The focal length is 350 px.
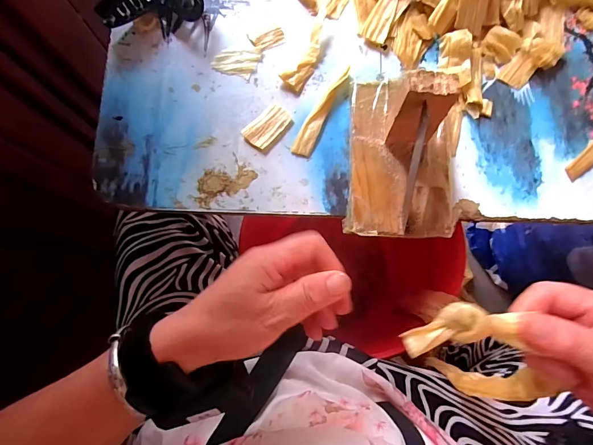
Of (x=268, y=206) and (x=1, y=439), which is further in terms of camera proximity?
(x=268, y=206)

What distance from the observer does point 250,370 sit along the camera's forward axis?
14.01 inches

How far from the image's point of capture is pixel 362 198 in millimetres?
302

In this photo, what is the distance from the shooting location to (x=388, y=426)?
304 millimetres

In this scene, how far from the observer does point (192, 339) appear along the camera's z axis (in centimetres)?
20.6

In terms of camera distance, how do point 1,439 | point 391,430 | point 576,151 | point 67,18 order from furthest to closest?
point 67,18
point 576,151
point 391,430
point 1,439

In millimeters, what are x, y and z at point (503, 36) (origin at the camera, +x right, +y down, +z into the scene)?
(204, -183, 343)

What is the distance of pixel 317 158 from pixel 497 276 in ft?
2.060

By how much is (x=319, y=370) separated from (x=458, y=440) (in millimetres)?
165

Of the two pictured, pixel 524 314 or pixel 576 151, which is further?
pixel 576 151

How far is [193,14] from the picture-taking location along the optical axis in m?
0.349

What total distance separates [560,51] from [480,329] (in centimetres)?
30.6

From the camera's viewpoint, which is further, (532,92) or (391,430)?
(532,92)

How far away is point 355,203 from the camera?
0.302 m

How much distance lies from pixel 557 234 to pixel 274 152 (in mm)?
522

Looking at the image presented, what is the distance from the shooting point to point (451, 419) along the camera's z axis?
0.371 m

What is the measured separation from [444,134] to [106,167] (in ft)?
1.013

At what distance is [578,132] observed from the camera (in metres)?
0.339

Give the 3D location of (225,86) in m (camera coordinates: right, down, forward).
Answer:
(-0.069, -0.132, 0.339)

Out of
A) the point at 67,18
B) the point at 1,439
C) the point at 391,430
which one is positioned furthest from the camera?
the point at 67,18

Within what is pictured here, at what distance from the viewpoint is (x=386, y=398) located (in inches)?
14.24

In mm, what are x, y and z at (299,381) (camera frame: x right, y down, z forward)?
(3, 163, 358)

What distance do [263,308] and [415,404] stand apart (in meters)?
0.264
